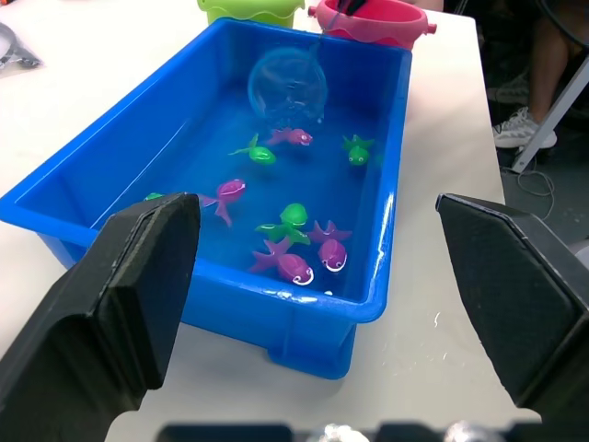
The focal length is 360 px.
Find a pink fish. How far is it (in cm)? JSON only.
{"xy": [293, 135], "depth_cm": 31.6}
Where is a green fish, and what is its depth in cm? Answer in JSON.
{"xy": [260, 154], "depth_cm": 29.4}
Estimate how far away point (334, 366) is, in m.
0.198
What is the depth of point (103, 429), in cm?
6.1
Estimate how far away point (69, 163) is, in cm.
19.9
